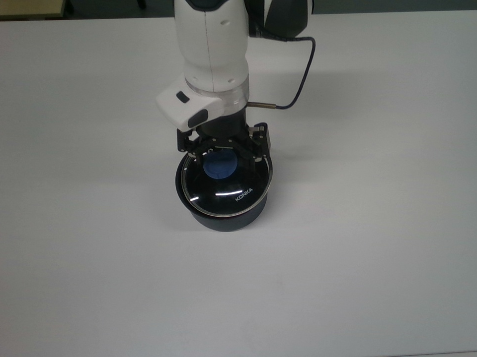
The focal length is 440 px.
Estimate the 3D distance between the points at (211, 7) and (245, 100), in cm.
15.8
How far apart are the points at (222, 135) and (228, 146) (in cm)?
6.3
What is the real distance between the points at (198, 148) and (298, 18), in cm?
26.5
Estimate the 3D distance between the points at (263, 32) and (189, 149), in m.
0.241
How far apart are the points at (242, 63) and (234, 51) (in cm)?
3.6
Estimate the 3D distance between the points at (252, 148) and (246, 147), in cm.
2.7
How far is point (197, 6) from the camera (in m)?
0.490
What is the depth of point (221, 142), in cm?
71.4
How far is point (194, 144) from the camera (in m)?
0.739
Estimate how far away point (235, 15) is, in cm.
50.8
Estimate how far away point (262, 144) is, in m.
0.712
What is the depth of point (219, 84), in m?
0.572
